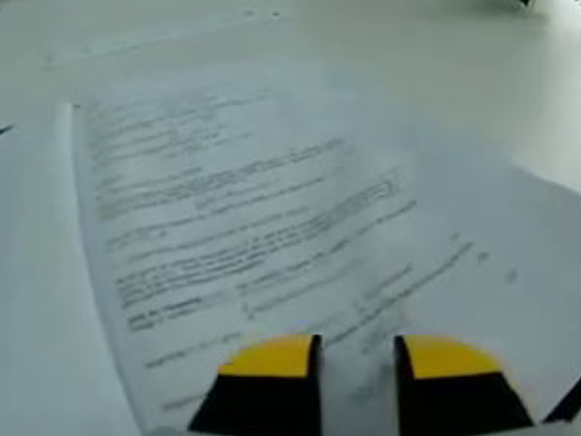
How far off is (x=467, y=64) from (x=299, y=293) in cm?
30.1

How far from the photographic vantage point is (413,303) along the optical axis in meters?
0.14

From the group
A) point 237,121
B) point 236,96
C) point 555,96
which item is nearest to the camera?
point 237,121

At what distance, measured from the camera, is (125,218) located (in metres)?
0.17

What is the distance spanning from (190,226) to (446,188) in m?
0.12

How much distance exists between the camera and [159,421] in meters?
0.11

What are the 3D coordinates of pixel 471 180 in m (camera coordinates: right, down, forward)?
(0.091, -0.017, 0.188)

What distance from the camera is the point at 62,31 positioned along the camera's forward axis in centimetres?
42.4

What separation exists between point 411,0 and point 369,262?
20.74 inches

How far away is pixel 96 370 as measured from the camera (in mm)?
119

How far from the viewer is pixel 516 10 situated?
21.65 inches

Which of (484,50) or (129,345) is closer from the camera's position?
(129,345)

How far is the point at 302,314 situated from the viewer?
137 mm

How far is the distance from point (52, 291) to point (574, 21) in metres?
0.85

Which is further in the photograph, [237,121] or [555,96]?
[555,96]

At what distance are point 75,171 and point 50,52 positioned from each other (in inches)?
10.75

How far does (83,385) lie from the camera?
0.376ft

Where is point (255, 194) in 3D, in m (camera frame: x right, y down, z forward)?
(-0.016, -0.011, 0.184)

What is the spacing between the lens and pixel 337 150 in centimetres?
20.9

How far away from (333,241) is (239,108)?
0.406 ft

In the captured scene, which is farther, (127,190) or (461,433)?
(127,190)

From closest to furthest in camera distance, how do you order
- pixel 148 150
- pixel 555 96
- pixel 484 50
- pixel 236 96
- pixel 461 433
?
pixel 461 433 → pixel 148 150 → pixel 236 96 → pixel 555 96 → pixel 484 50

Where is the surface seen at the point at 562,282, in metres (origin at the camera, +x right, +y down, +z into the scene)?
(0.106, 0.030, 0.132)
